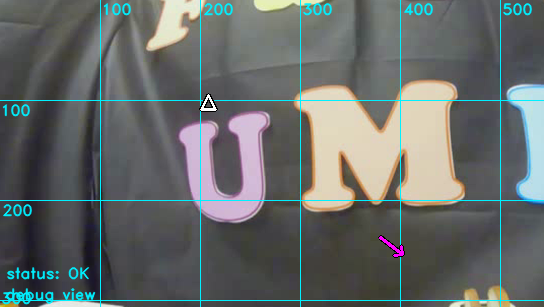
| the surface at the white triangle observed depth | 89.6 centimetres |
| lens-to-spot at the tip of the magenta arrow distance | 63.6 centimetres |
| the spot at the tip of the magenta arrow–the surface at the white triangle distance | 66.7 centimetres |
